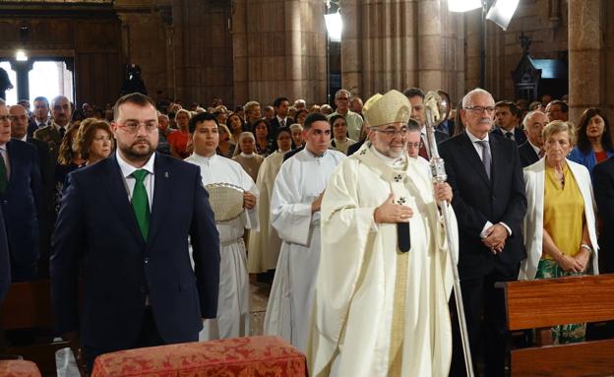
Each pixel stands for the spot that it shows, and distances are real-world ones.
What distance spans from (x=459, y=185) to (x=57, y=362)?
10.5ft

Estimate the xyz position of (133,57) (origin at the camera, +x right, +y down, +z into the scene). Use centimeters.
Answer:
(-541, -408, 3092)

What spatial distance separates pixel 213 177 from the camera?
694 cm

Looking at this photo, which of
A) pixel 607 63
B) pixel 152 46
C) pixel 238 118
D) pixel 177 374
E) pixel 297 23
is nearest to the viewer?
pixel 177 374

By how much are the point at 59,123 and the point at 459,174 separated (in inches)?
245

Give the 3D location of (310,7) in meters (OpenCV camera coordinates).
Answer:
(0.07, -3.52, 19.33)

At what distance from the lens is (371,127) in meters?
5.38

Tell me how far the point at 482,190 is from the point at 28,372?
4.02 metres

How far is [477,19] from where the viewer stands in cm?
2169

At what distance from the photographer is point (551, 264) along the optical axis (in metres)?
6.68

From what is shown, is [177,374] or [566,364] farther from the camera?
[566,364]

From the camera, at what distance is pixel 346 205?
5.30 meters

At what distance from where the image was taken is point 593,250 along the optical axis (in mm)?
6645

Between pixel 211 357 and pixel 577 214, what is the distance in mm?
4237

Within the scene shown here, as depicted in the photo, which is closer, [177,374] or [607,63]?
[177,374]

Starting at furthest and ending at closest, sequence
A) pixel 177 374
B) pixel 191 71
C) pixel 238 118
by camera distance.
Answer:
1. pixel 191 71
2. pixel 238 118
3. pixel 177 374

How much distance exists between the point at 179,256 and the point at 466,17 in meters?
18.4

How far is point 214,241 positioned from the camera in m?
4.61

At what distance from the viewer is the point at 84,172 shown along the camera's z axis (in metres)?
4.43

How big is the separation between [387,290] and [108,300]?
1.58 metres

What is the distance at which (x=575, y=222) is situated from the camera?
6668 millimetres

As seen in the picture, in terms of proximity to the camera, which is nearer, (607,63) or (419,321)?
(419,321)

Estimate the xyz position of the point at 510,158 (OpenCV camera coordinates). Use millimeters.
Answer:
(1316, -191, 6430)
